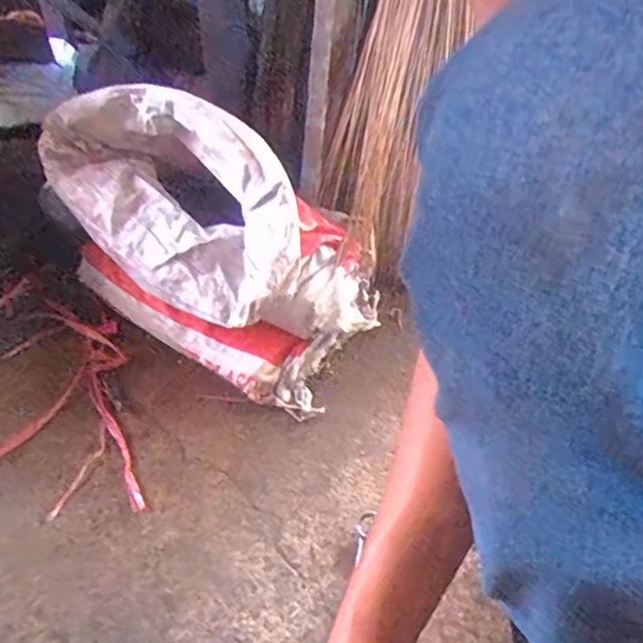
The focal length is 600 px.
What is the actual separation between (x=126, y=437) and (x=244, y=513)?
0.550 feet

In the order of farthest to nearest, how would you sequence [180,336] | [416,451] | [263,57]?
1. [263,57]
2. [180,336]
3. [416,451]

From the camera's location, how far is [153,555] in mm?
555

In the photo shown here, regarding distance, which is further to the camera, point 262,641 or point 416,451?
point 262,641

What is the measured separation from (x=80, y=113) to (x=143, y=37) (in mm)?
591

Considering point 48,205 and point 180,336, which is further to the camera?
point 48,205

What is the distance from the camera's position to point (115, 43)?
112.3cm

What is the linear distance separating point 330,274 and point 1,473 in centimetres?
41.2

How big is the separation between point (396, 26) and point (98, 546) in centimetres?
70.9

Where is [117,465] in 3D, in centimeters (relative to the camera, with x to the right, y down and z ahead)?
(-21.7, 15.4, 63.0)

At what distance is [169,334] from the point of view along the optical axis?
28.25 inches

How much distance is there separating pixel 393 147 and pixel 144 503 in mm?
550

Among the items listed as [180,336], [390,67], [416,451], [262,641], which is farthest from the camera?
[390,67]

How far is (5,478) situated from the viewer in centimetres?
62.9

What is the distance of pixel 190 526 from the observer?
0.577 metres

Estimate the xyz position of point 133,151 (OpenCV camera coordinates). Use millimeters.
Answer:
(-221, -200, 726)

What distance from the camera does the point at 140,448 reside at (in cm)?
64.9

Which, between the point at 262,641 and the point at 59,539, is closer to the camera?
the point at 262,641

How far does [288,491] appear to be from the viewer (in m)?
0.607

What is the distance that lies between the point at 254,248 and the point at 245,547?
29.8 centimetres

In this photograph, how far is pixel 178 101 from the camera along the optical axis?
0.659m

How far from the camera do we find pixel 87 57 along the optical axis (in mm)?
1075

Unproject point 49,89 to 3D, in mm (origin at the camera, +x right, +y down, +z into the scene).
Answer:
(-448, -381, 1026)
